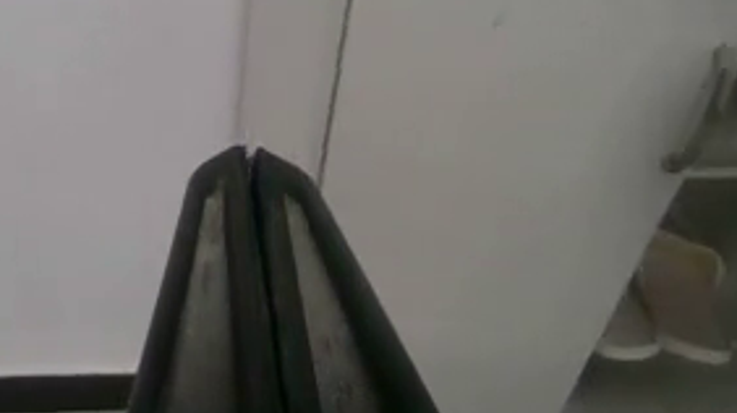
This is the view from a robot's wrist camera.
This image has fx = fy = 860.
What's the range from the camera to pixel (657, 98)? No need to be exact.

582 millimeters

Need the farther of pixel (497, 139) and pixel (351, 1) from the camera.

pixel (497, 139)

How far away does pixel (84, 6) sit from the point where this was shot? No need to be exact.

749 millimeters

